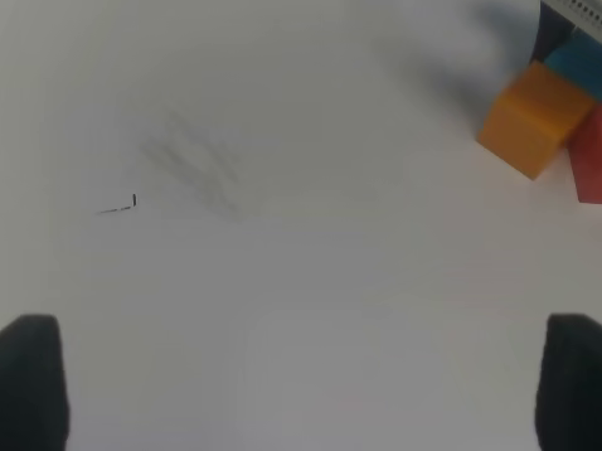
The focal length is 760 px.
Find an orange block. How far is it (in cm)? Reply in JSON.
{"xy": [540, 110], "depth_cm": 38.4}
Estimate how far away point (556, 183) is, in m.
0.409
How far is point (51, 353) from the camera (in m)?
0.116
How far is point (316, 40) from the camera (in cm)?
45.5
